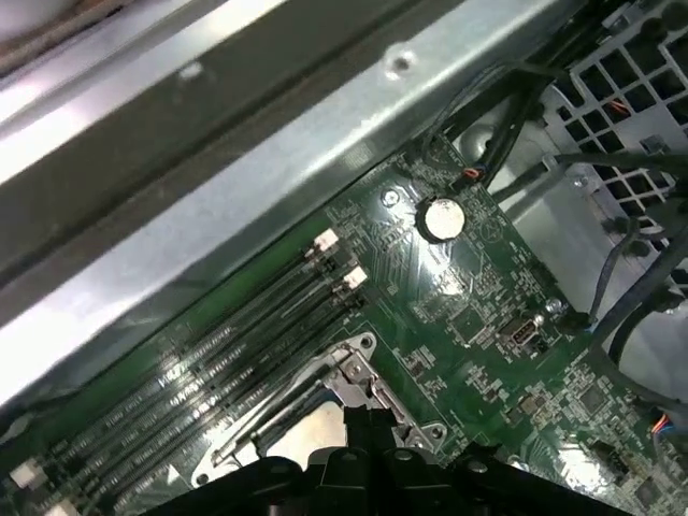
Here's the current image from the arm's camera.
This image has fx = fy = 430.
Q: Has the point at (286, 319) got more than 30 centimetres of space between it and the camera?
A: no
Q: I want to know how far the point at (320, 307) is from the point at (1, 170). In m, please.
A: about 0.170 metres
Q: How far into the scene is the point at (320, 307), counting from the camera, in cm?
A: about 19.9 centimetres
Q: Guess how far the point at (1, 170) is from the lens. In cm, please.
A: about 20.5 centimetres
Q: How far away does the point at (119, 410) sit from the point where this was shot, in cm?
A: about 18.4 centimetres
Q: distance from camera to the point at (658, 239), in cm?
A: about 22.6 centimetres
